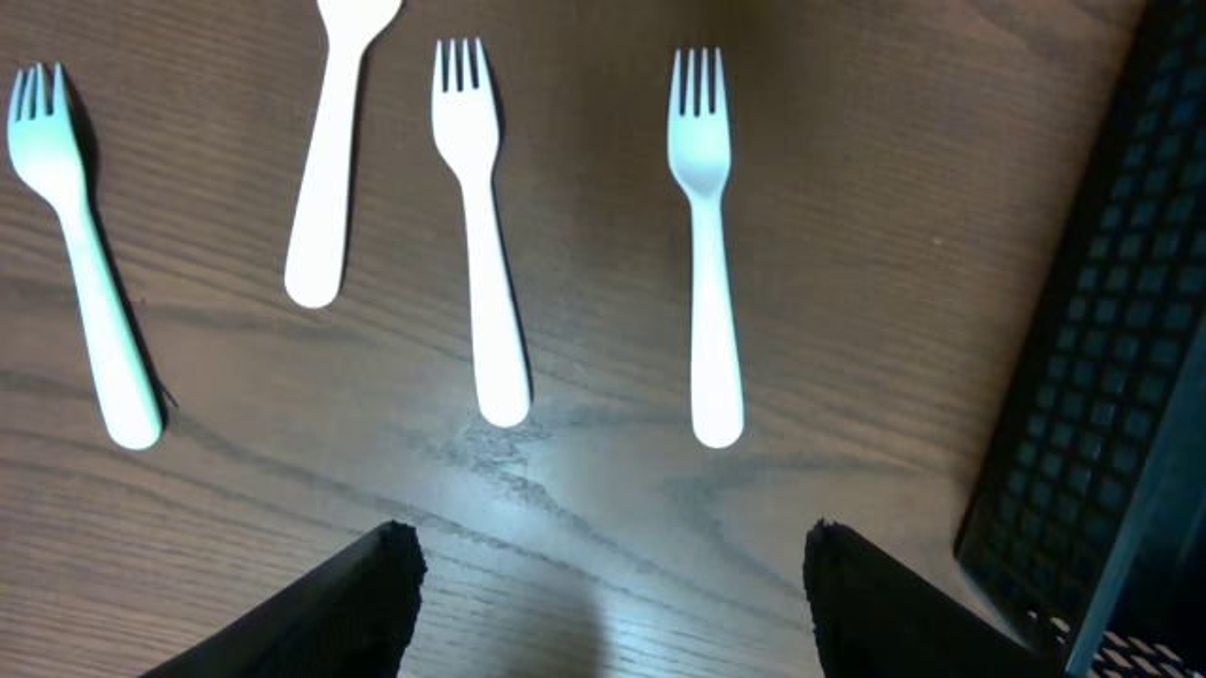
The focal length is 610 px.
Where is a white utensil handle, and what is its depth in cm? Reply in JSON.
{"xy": [718, 407], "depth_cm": 26.4}
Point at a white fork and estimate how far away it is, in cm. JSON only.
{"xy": [698, 144], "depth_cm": 24.6}
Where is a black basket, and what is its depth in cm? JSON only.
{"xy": [1082, 535], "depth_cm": 20.6}
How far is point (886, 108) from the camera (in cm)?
25.1
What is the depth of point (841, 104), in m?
0.251
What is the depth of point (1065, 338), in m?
0.239
